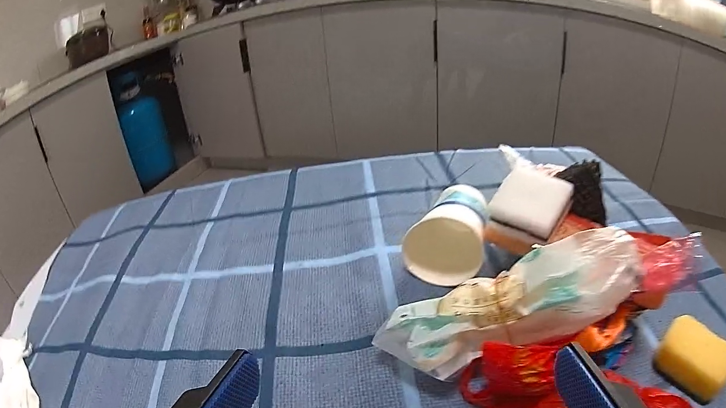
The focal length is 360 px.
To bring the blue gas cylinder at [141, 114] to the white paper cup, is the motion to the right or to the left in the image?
right
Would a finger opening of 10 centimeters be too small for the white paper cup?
nope
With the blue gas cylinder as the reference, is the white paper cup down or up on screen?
down
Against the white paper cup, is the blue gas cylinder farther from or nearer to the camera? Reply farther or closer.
farther
